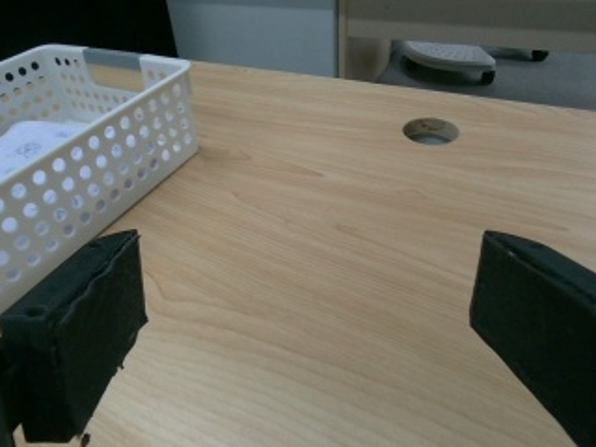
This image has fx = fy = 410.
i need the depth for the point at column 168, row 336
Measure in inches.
9.0 in
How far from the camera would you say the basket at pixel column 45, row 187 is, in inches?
9.5 in
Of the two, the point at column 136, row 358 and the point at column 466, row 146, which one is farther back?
the point at column 466, row 146
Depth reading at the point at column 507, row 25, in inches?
46.9 in
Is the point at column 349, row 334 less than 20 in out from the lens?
yes
